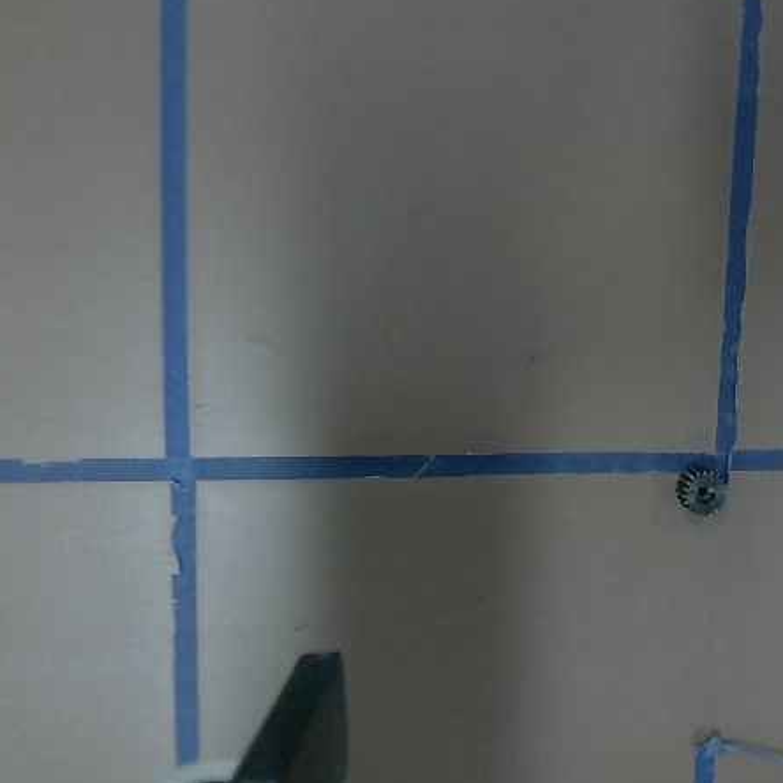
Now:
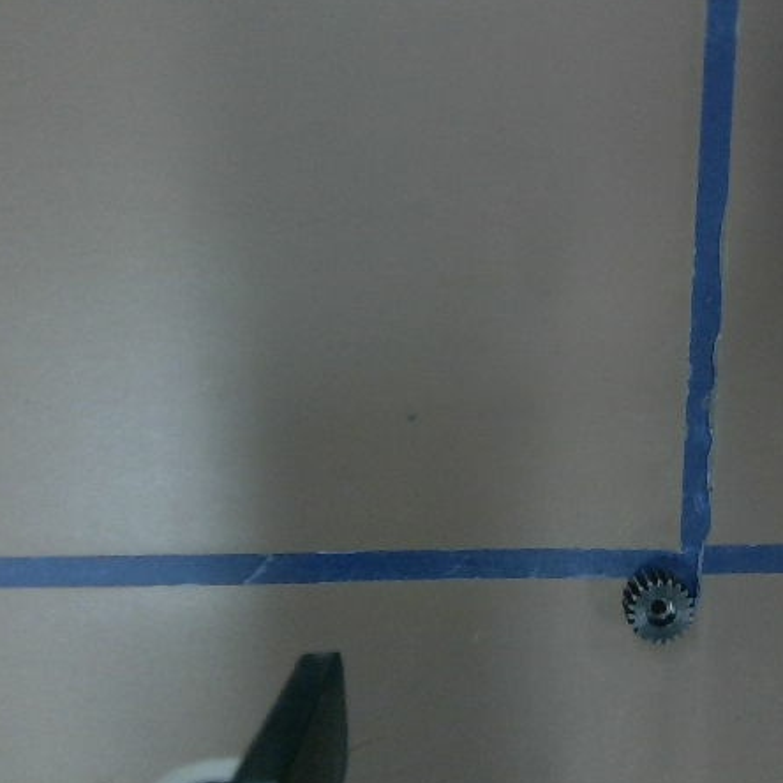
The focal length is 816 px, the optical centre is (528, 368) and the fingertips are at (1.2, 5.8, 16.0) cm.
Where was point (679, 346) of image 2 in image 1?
[716, 309]
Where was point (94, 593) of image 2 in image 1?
[306, 484]
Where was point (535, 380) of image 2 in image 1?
[616, 331]
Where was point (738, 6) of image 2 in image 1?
[758, 76]
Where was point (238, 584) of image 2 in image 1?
[409, 477]
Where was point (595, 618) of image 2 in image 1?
[657, 501]
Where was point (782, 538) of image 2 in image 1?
out of view
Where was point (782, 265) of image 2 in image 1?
out of view
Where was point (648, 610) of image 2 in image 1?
[696, 493]
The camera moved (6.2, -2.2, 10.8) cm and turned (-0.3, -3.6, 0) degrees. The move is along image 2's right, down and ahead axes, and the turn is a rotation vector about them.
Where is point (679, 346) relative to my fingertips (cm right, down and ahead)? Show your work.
Match in image 1: (716, 309)
Lens distortion: small
Without the rotation = (716, 309) rotated by (0.3, 3.6, 0) degrees = (771, 304)
Parallax in x = 771 - 679 = 92 px
Pixels from centre = 771 - 528 = 243 px
Depth = (focal length × move right - pixels from centre × move ahead) / parallax = (816 × 6.2 - 243 × 10.8) / 92 = (5059.2 - 2624.4) / 92 = 2434.8 / 92 = 26.5 cm
Right of the camera = (x - centre x) × depth / focal length = (679 - 528) × 26.5 / 816 = 4.9 cm
Down from the camera = (y - centre y) × depth / focal length = (346 - 368) × 26.5 / 816 = -0.7 cm
Offset = (right, down, depth) - fingertips = (4.9, -0.7, 26.5) - (1.2, 5.8, 16.0) = (3.7, -6.5, 10.5) cm
If I closed now, would that point be between the fingertips? no
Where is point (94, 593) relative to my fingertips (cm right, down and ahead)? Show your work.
Match in image 1: (306, 484)
Lens distortion: small
Without the rotation = (306, 484) rotated by (0.3, 3.6, 0) degrees = (360, 478)
Parallax in x = 360 - 94 = 266 px
Pixels from centre = 360 - 528 = -168 px
Depth = (focal length × move right - pixels from centre × move ahead) / parallax = (816 × 6.2 - (-168) × 10.8) / 266 = (5059.2 - (-1814.4)) / 266 = 6873.6 / 266 = 25.8 cm
Right of the camera = (x - centre x) × depth / focal length = (94 - 528) × 25.8 / 816 = -13.7 cm
Down from the camera = (y - centre y) × depth / focal length = (593 - 368) × 25.8 / 816 = 7.1 cm
Offset = (right, down, depth) - fingertips = (-13.7, 7.1, 25.8) - (1.2, 5.8, 16.0) = (-14.9, 1.3, 9.8) cm
If I closed now, would that point be between the fingertips? no
